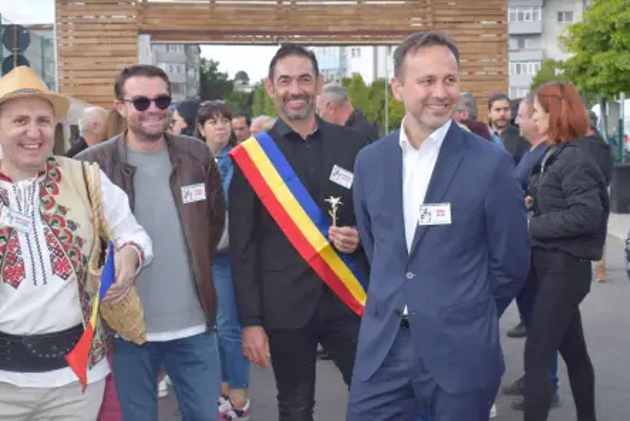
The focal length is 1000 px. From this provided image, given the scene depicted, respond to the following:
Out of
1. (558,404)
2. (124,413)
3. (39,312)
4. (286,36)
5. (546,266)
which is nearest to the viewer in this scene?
(39,312)

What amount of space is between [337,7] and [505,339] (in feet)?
55.1

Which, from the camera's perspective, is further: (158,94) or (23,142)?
(158,94)

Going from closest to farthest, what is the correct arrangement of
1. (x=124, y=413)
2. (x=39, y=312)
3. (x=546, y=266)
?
(x=39, y=312)
(x=124, y=413)
(x=546, y=266)

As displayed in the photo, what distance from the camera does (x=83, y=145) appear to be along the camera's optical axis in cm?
776

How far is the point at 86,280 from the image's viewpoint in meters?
3.35

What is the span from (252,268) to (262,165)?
427mm

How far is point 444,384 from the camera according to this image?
10.8 feet

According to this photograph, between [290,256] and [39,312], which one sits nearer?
[39,312]

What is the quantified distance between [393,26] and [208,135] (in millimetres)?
18354

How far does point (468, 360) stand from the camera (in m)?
3.29

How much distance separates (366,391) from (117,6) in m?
22.5

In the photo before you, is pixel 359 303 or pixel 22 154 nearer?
pixel 22 154

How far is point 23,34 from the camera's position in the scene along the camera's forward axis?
10.7 m

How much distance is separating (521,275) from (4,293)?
5.60 ft

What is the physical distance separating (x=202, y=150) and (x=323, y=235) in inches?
26.3

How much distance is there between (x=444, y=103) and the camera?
338cm

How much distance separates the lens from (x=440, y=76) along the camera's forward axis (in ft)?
11.1

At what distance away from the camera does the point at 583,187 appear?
5.16 meters

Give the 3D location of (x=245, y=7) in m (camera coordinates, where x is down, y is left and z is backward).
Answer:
(-4.98, 1.71, -24.63)

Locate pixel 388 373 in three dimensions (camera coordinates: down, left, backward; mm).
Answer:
(545, -248, -3363)

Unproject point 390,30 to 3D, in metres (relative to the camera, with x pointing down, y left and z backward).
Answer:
(-4.43, -1.86, -24.61)

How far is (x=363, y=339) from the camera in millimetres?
3465
